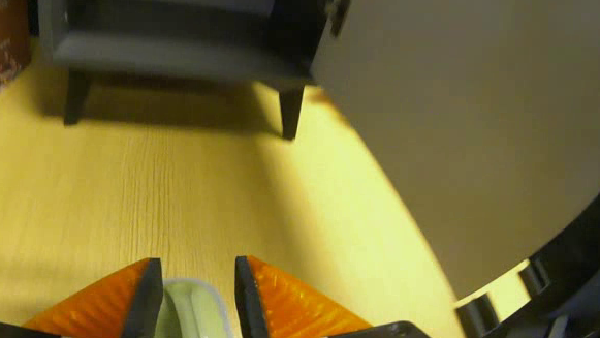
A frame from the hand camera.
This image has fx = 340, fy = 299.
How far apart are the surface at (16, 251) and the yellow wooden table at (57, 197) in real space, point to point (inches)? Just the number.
2.3
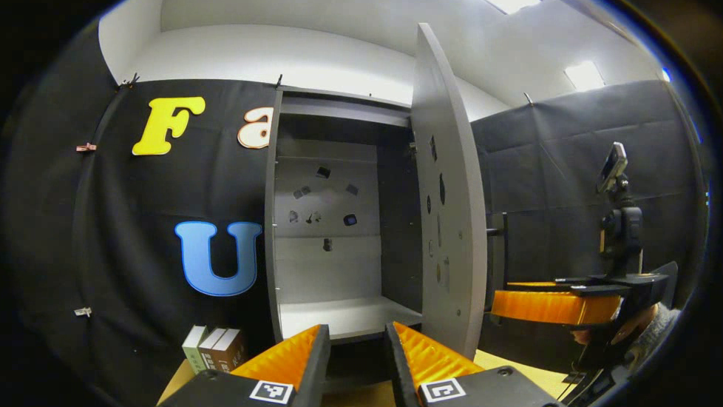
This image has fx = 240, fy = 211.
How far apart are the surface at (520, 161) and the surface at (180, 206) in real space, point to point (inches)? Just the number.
43.5
